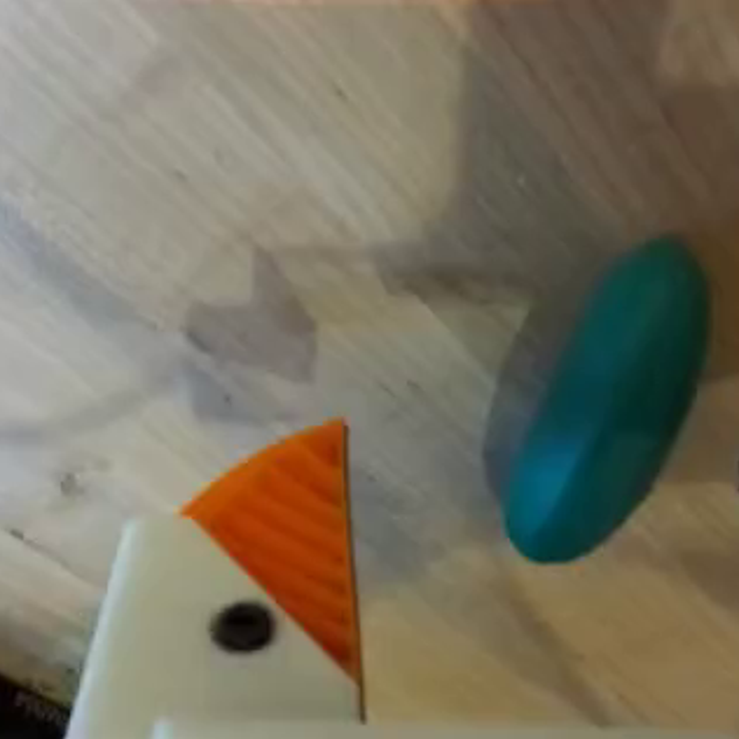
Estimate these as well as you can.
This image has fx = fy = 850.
how long is the teal vegetable near x=606, y=398 actually, not in the image
I need it in centimeters. Roughly is fine.
9
Is the width of the teal vegetable near x=606, y=398 above 6 cm?
nope
